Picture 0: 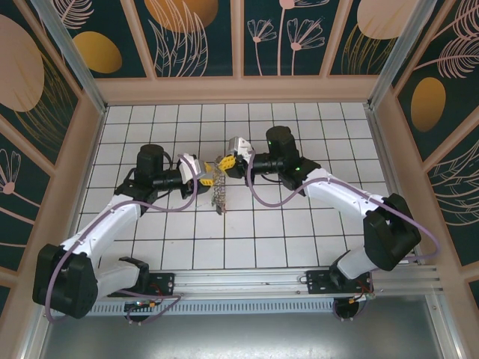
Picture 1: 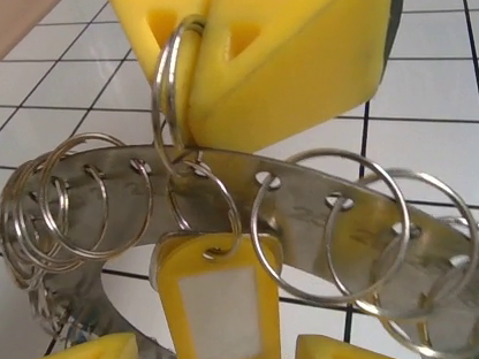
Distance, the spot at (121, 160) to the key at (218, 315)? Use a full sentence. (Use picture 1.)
A string stretched from the spot at (121, 160) to the key at (218, 315) would measure 3.4 cm.
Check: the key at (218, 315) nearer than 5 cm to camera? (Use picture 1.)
no
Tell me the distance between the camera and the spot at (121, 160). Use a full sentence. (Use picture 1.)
Measured from the camera, the spot at (121, 160) is 8.0 cm away.
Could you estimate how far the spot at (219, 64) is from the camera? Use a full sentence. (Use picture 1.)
From where the picture was taken, the spot at (219, 64) is about 6.6 cm away.
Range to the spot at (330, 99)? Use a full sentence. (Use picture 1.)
In camera coordinates, the spot at (330, 99) has a depth of 8.2 cm.
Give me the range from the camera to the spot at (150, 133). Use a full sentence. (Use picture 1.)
From where the picture was taken, the spot at (150, 133) is about 46.4 cm away.
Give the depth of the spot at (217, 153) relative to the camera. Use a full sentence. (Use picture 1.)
Along the camera's viewing axis, the spot at (217, 153) is 7.4 cm out.
